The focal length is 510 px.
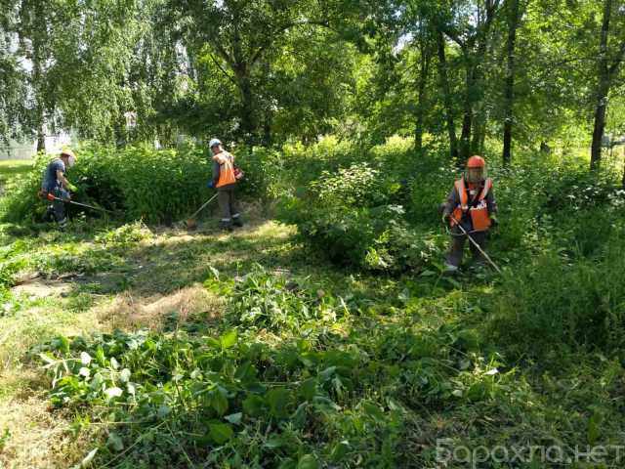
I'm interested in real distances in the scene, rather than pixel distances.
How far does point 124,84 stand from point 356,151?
14.6 meters

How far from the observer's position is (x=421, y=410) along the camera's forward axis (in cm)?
374

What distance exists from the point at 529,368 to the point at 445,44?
1164 cm

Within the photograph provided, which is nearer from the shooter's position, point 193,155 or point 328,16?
point 193,155

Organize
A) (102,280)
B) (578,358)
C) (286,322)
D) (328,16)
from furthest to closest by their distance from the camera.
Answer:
(328,16) → (102,280) → (286,322) → (578,358)

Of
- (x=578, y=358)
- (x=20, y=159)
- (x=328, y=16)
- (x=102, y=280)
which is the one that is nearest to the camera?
(x=578, y=358)

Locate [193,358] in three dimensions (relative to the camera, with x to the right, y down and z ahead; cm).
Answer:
(-98, 102, 422)

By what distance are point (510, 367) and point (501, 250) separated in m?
3.41

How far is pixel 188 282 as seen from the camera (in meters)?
6.86

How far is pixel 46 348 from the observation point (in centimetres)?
441

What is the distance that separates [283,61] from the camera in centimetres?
1947

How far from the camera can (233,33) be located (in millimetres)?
17266

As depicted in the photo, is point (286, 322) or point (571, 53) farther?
point (571, 53)

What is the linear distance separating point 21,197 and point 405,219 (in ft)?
28.6

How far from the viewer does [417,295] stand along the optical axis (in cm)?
590

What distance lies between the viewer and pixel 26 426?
3.57 m

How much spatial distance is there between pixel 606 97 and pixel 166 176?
9.00 meters

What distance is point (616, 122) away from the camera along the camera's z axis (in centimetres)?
1908

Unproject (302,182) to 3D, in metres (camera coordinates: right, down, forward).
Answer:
(-0.22, -1.14, 11.20)

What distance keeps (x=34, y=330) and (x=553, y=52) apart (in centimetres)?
1085

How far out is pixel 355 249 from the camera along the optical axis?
22.7 feet

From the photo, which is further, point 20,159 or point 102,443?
point 20,159

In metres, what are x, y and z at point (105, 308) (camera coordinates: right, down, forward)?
(-2.36, 0.84, 5.84)
